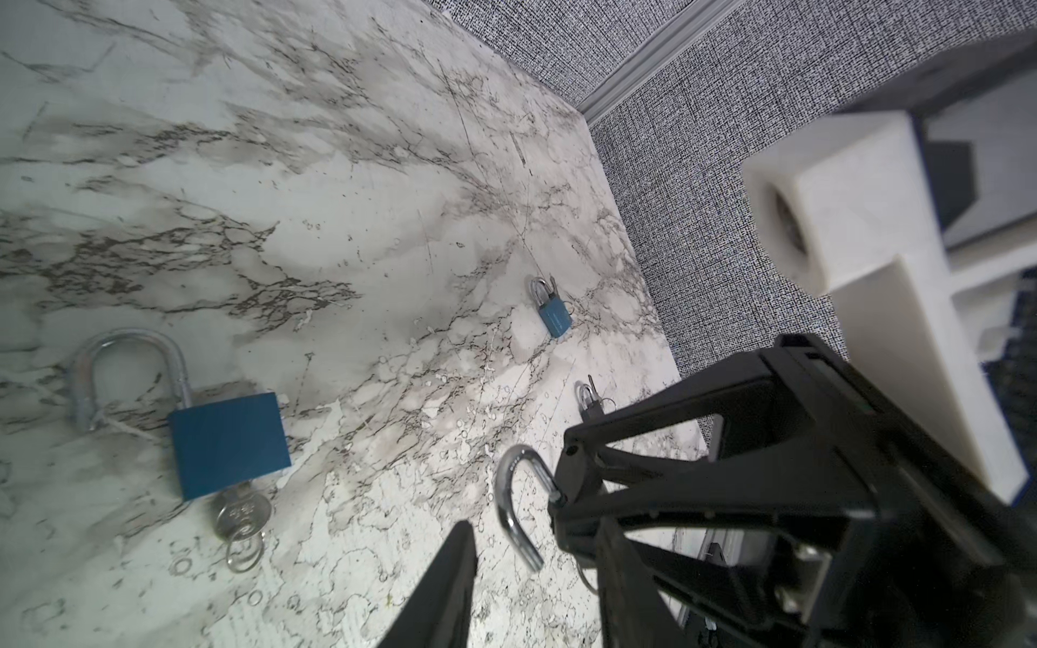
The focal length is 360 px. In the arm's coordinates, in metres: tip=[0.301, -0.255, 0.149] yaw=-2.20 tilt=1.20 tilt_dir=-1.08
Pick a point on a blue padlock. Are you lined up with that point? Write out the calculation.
Blue padlock: at (552, 311)
Where the gripper would land if lowered straight down: (531, 542)
Offset right in the image ≈ 0.174 m
Offset up in the image ≈ 0.207 m
Image right, in the arm's axes = (cos(yaw), sin(yaw)) = (cos(-2.20), sin(-2.20)) = (-0.589, -0.808)
Image up, in the arm's axes = (-sin(yaw), cos(yaw)) = (0.808, -0.589)
Move = offset right × image right + offset up × image up = 0.174 × (-0.589, -0.808) + 0.207 × (0.808, -0.589) = (0.065, -0.263) m
Target = tip + move = (0.301, -0.255) + (0.065, -0.263) = (0.366, -0.518) m
Length of the move = √(0.065² + (-0.263)²) = 0.271 m
Lined up (within 0.02 m)? 0.271 ≥ 0.02, so no
